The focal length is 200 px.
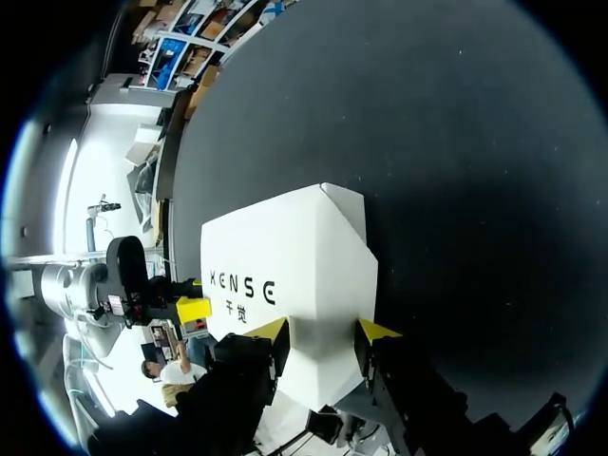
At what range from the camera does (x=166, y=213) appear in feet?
3.403

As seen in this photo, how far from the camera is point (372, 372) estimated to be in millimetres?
69

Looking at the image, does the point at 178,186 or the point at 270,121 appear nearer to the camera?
the point at 270,121

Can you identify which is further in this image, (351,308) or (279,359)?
(351,308)

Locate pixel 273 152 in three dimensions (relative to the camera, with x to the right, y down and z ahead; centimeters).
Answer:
(-4.8, -9.6, 19.4)

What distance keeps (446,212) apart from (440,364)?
96mm

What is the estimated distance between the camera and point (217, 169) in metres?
0.299

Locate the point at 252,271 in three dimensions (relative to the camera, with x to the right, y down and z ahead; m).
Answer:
(-0.046, 0.020, 0.133)

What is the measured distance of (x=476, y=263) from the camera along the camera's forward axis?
84mm

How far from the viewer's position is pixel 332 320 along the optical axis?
0.100 meters

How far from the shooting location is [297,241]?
0.105m

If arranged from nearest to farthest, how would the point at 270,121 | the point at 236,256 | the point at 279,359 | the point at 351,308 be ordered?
the point at 279,359
the point at 351,308
the point at 236,256
the point at 270,121

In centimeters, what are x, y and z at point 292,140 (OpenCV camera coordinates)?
(-2.5, -10.0, 17.5)

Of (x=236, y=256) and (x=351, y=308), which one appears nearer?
(x=351, y=308)

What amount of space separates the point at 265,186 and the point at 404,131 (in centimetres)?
14.7

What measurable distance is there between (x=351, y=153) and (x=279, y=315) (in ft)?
0.397

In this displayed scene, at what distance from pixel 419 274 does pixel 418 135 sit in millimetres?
87

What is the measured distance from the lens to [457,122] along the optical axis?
0.273 ft

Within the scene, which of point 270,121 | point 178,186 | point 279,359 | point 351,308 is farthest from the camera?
point 178,186

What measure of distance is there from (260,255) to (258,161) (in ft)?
0.445

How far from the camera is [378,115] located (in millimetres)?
118

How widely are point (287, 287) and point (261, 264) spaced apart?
0.027 metres

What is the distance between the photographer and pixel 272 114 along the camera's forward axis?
0.649 feet
